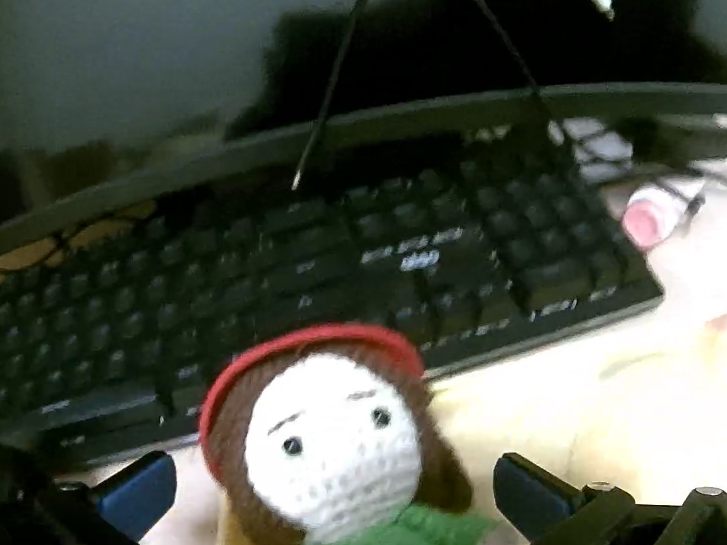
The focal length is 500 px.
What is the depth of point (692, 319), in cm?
20.9
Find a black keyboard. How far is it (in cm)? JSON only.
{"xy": [85, 361], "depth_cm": 22.1}
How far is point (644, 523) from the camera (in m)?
0.08
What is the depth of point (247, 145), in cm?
22.6
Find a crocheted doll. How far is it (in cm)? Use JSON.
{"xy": [326, 452], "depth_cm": 13.1}
